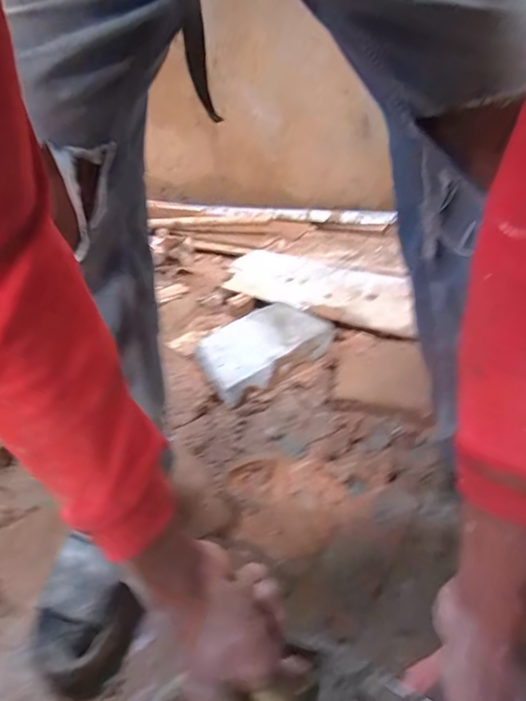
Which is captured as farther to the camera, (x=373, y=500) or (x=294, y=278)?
(x=294, y=278)

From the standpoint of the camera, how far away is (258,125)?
5.802 ft

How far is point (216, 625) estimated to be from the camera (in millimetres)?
321

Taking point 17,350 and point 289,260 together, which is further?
point 289,260

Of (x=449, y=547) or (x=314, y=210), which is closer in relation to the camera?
(x=449, y=547)

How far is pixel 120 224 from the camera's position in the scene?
0.507 metres

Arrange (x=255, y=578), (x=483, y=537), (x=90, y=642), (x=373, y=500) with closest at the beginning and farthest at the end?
(x=483, y=537)
(x=255, y=578)
(x=90, y=642)
(x=373, y=500)

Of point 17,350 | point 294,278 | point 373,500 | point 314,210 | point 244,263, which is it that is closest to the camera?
point 17,350

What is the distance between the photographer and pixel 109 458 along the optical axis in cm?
28.9

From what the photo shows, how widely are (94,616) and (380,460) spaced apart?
49.9 cm

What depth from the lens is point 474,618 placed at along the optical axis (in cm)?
30.4

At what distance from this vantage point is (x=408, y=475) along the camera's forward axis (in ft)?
2.561

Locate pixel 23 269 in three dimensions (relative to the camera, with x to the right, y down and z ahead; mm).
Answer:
(-129, -44, 246)

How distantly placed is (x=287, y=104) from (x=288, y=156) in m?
0.181

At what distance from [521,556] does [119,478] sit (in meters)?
0.261

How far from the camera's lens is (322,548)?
66.7 centimetres

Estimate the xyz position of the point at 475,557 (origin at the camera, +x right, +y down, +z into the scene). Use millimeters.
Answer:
(144, 140, 308)

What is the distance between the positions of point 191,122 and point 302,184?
0.619 metres

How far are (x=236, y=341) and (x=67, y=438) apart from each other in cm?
81.8

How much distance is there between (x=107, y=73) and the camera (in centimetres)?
42.3

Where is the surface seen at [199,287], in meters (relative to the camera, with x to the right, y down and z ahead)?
(-0.204, -0.204, 1.465)

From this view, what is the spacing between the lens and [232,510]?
2.449 ft

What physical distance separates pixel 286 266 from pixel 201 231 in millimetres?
495
